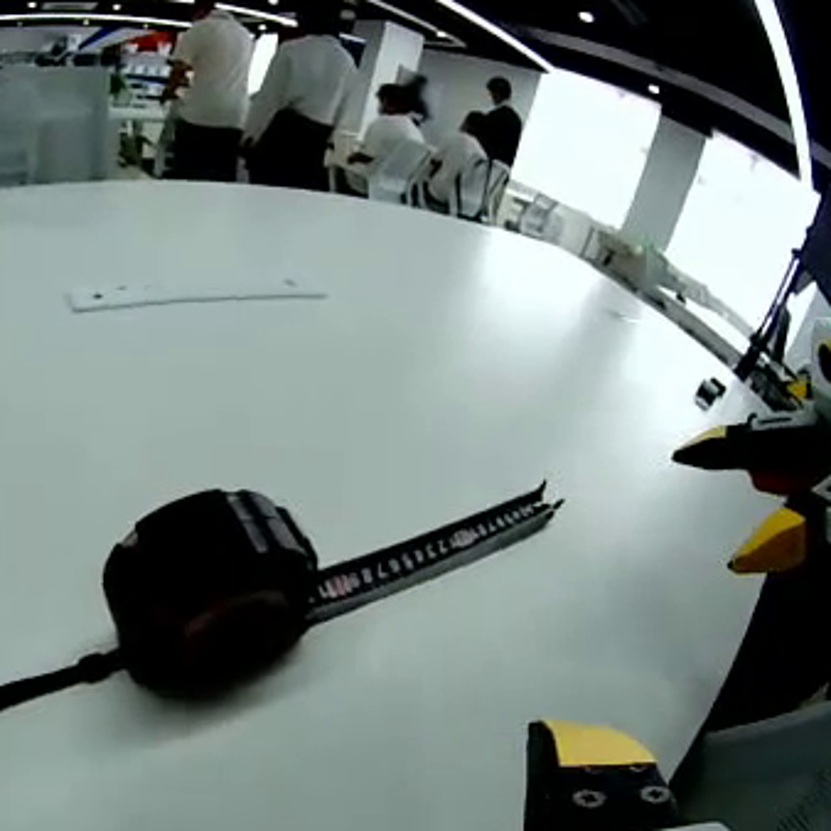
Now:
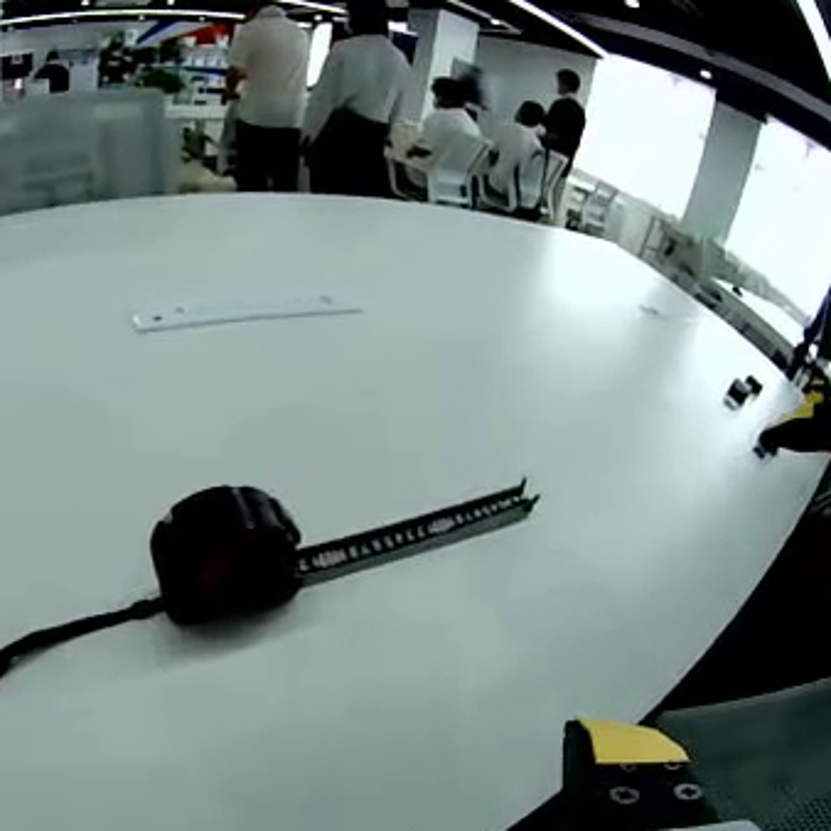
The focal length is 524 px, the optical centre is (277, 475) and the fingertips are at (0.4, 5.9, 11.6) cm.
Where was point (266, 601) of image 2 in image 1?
[271, 649]
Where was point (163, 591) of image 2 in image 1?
[122, 641]
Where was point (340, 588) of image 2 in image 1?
[354, 625]
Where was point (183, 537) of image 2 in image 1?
[151, 564]
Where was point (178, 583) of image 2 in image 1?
[145, 629]
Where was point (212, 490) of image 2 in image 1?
[198, 497]
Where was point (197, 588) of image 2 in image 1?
[179, 636]
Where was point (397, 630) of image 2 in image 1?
[432, 676]
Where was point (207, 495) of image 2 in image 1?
[191, 504]
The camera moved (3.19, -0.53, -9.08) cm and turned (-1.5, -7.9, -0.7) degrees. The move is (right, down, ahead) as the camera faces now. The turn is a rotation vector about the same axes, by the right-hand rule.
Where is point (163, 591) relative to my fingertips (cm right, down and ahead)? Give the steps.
In image 1: (122, 641)
Lens distortion: too large to triangulate
Depth by eye ≈ 30.7 cm
Right of the camera ≈ -6.9 cm
Down from the camera ≈ 7.0 cm
From the fingertips = (right, down, depth) − fingertips = (-6.9, 7.0, 30.7) − (0.4, 5.9, 11.6) = (-7.3, 1.1, 19.1) cm
Is that point where the fingertips would close? no
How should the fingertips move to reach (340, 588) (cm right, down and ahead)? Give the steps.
In image 1: (354, 625)
Lens distortion: small
With the camera's turn undone = (354, 625) rotated by (1.5, 7.9, 0.7) degrees = (427, 616)
Parallax in x = 427 − 340 = 87 px
Pixels from centre = 427 − 277 = 150 px
Depth = (focal length × move right − pixels from centre × move ahead) ÷ parallax = (524 × 3.19 − 150 × (-9.08)) ÷ 87 = (1671.56 − (-1362)) ÷ 87 = 3033.56 ÷ 87 = 34.9 cm
Right of the camera ≈ 4.3 cm
Down from the camera ≈ 7.7 cm
From the fingertips = (right, down, depth) − fingertips = (4.3, 7.7, 34.9) − (0.4, 5.9, 11.6) = (3.9, 1.8, 23.3) cm
Is that point where the fingertips would close? no
